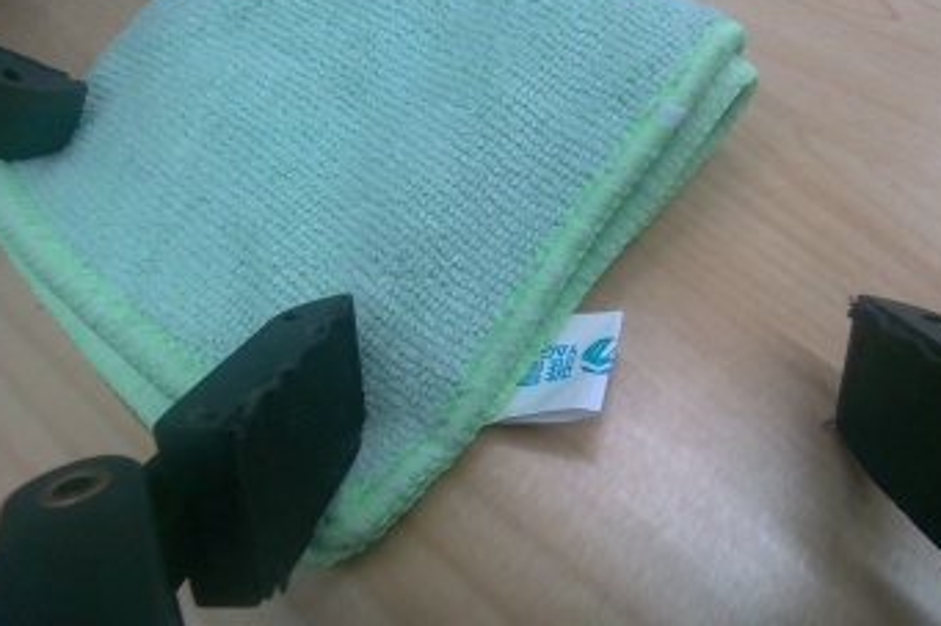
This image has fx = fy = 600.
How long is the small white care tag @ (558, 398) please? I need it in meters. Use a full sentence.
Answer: Tip to tip, the small white care tag @ (558, 398) measures about 0.023 m.
